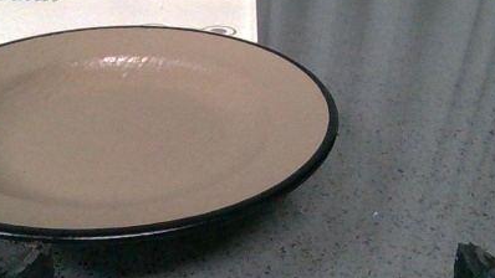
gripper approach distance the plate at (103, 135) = 17.3 cm
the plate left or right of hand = left
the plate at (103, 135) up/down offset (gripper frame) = down: 6.7 cm
